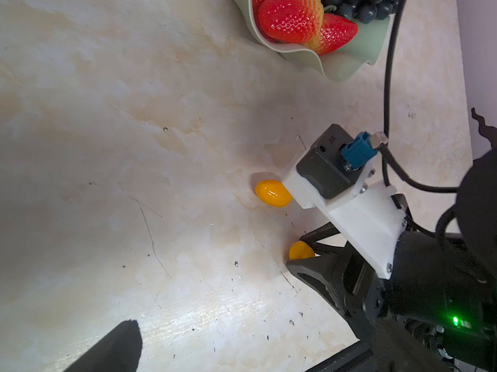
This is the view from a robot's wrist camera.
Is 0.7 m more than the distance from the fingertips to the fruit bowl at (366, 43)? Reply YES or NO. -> YES.
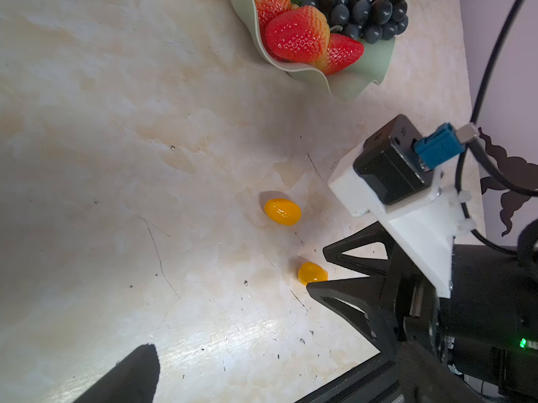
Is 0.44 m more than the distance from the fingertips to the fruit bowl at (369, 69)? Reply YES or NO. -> YES.
